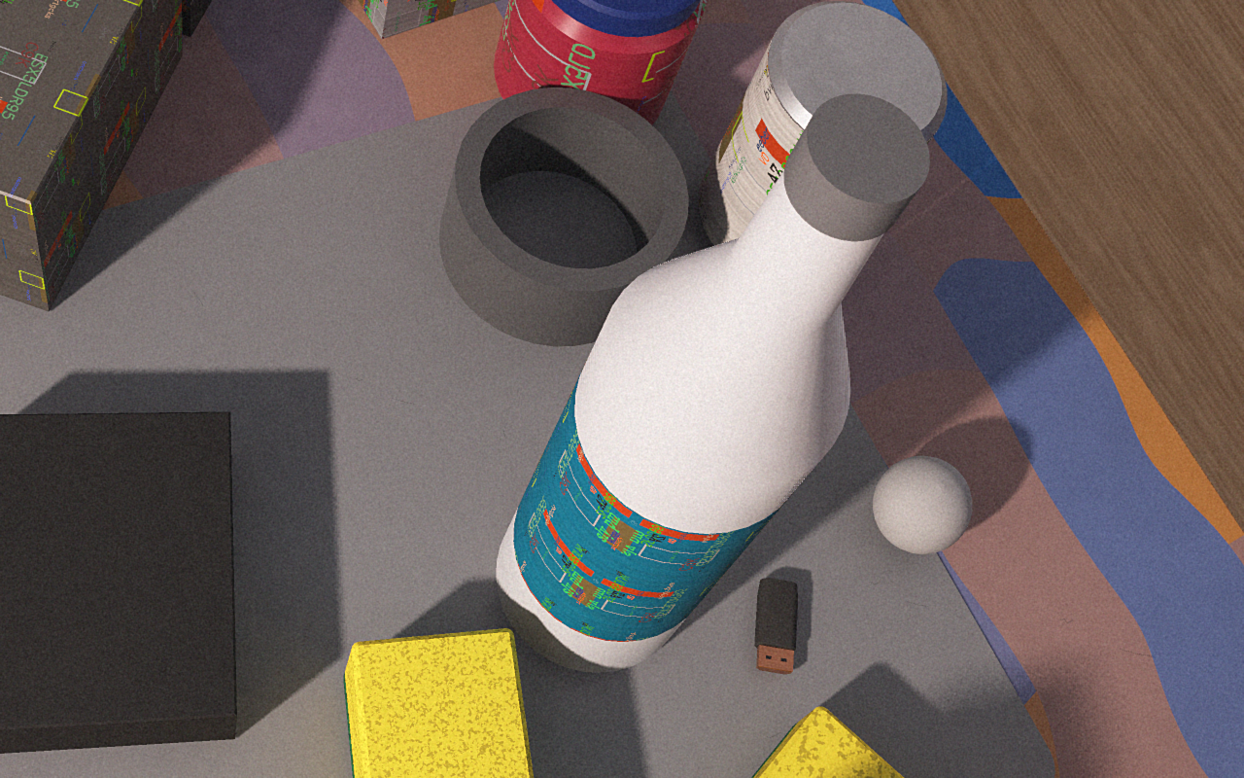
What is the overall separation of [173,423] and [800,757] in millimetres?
258

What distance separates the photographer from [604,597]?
1.820 ft

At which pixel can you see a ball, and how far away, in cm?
(922, 505), 64.8 cm

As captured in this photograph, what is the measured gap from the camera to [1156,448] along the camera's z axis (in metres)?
0.73

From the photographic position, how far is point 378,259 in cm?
68.2

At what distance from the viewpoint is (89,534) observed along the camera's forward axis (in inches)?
22.47

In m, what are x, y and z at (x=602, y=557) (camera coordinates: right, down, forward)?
(-0.006, 0.054, 0.530)

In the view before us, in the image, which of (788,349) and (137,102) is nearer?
(788,349)

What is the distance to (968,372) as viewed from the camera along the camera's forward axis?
2.381 ft

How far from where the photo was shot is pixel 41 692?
0.54 meters

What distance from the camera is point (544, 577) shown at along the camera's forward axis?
0.57 meters

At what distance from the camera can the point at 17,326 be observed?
633 millimetres

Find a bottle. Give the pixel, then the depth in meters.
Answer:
(705, 403), 0.446 meters

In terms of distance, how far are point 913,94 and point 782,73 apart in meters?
0.05

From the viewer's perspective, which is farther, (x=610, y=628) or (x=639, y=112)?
(x=639, y=112)

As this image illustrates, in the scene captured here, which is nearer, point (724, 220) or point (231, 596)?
point (231, 596)

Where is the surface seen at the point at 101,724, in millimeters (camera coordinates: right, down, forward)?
(-172, 111, 546)

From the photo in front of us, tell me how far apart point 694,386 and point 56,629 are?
9.85 inches

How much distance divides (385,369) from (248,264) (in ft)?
0.23
